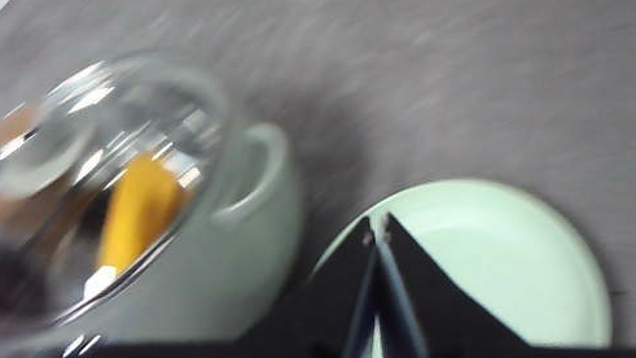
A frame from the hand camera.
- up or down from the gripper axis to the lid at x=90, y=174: down
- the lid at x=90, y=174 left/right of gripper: left
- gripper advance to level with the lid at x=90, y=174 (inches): 13.1
